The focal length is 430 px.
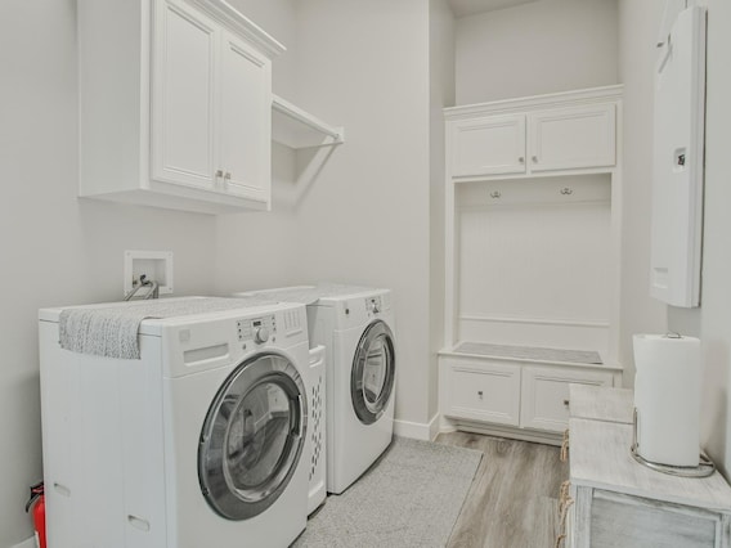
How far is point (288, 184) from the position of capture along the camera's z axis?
325cm

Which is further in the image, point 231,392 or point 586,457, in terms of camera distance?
point 231,392

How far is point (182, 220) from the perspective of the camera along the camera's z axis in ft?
7.62

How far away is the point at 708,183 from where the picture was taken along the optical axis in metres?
1.18

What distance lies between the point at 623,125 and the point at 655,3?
966 millimetres

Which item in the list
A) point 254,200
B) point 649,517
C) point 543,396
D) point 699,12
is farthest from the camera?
point 543,396

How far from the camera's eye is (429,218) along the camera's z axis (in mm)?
2877

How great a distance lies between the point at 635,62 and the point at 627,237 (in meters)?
0.95

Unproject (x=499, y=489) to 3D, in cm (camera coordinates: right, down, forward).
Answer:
(72, 115, 231)

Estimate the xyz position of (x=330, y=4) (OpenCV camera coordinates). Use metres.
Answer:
(-0.26, -1.97, 3.17)

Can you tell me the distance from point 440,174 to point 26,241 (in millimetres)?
2404

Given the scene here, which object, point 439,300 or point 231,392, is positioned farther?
point 439,300

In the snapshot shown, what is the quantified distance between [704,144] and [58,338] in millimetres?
2147

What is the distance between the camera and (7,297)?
161 centimetres

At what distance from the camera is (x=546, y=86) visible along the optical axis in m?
3.21

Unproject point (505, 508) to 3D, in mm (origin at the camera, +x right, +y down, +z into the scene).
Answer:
(686, 1154, 2125)

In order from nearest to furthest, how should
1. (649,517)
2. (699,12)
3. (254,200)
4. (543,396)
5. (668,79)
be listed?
(649,517)
(699,12)
(668,79)
(254,200)
(543,396)

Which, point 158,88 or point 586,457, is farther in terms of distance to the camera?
point 158,88

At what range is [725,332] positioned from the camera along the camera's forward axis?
41.4 inches

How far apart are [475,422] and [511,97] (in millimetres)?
2436

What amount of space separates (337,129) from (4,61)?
1.91 metres

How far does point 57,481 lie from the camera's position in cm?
158

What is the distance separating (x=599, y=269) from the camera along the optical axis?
3032 mm
